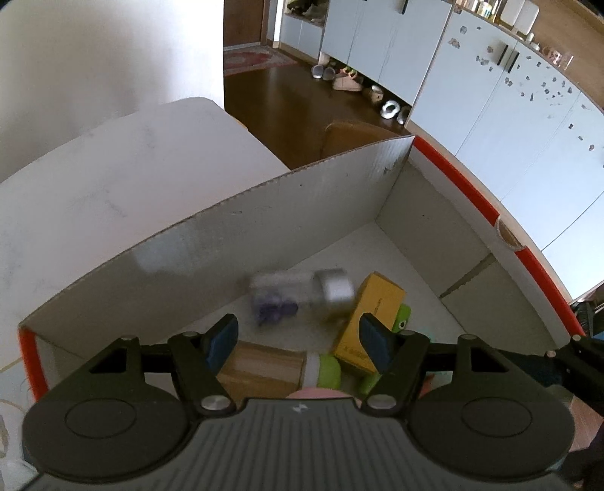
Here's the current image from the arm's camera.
Question: Tell me the distance from the viewpoint to the point at (x=104, y=342). In centimeters, please. Leave out the unit.
Answer: 13.6

Question: Tell me the distance between the camera and the point at (x=445, y=220). In centimeters, please. Leave out the unit.
Answer: 19.1

Question: Report the depth value at the point at (x=374, y=213). In centimeters, please. Leave out the unit.
Answer: 25.0

Question: the point at (x=184, y=65) or the point at (x=515, y=300) nearer to camera
Answer: point at (x=515, y=300)

Question: From the viewpoint of this shot, is the point at (x=350, y=51) under 100cm away? Reply YES or NO.
Answer: NO

Question: how far away is the point at (x=145, y=217) from the camera in this shot
In centimeters, please. Leave out the unit.
Answer: 24.0

Question: Say how far the point at (x=515, y=300) is from the point at (x=145, y=217). In centimeters, please. Leave out the unit.
Answer: 32.1

